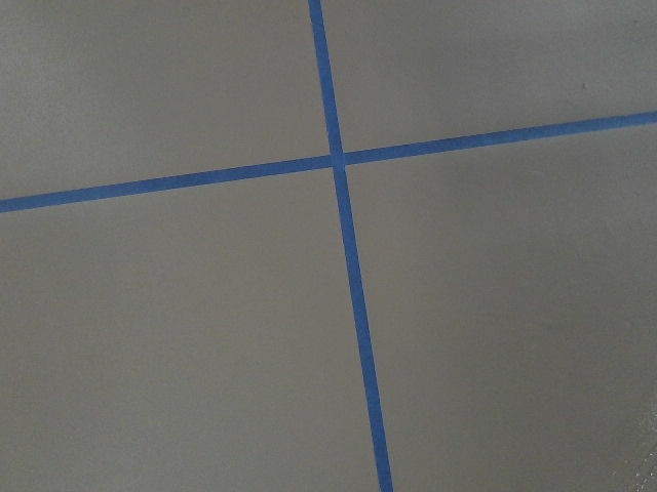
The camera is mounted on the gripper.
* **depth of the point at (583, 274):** 0.37m.
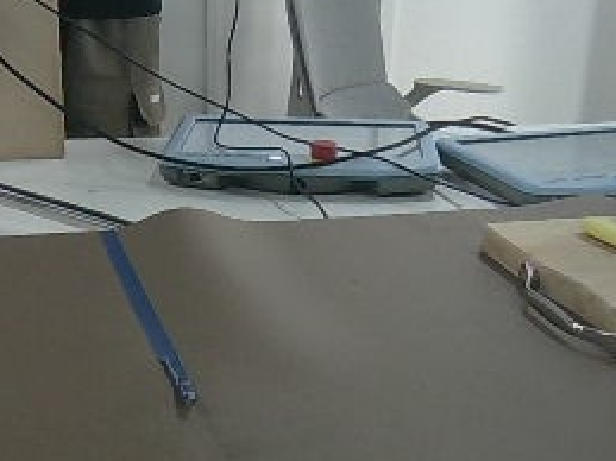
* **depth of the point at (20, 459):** 0.41m.
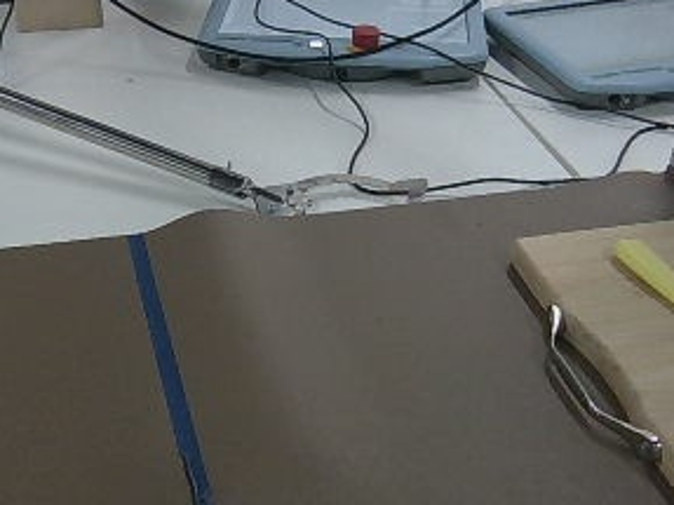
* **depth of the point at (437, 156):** 0.99m.
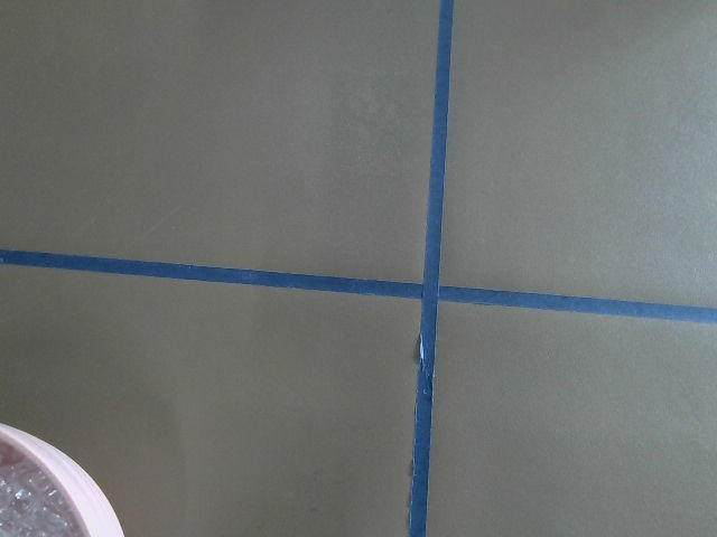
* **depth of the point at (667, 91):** 0.38m.
